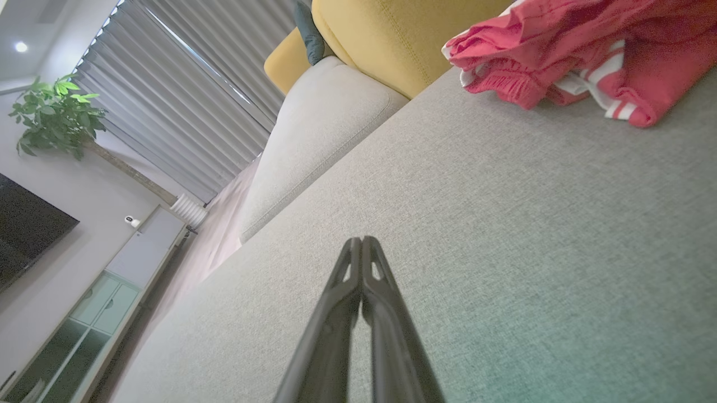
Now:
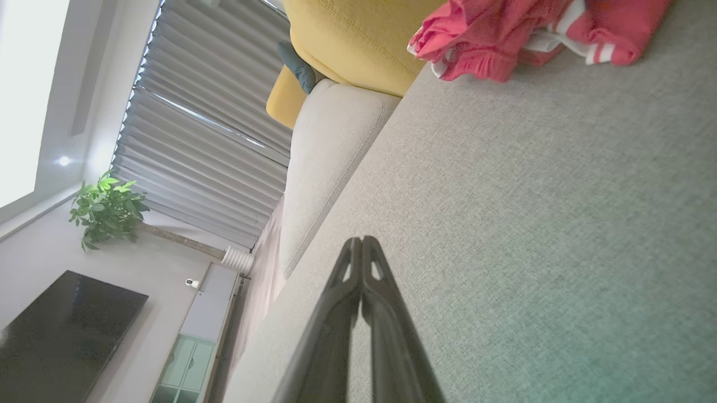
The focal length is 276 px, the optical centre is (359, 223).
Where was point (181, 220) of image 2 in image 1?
[138, 152]
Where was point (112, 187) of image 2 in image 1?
[70, 93]
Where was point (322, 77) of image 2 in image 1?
[331, 53]
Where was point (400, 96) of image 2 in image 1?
[408, 97]
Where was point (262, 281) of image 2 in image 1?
[210, 239]
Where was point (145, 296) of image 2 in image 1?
[76, 221]
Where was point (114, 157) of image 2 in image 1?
[81, 61]
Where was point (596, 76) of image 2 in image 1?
[611, 129]
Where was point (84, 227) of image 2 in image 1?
[25, 127]
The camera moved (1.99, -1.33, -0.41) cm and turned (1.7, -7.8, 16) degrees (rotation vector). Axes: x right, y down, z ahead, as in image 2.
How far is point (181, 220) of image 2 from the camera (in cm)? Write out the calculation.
Same point in image 1: (138, 152)
Lens distortion: small
With the camera's turn undone = (138, 152) rotated by (-1.7, 7.8, -16) degrees = (186, 219)
Shift in x = 186 - 181 = 5 px, too small to triangulate
Depth ≈ 389.9 cm
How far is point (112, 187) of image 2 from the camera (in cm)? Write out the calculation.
Same point in image 1: (70, 93)
Lens distortion: too large to triangulate
Depth ≈ 288.0 cm
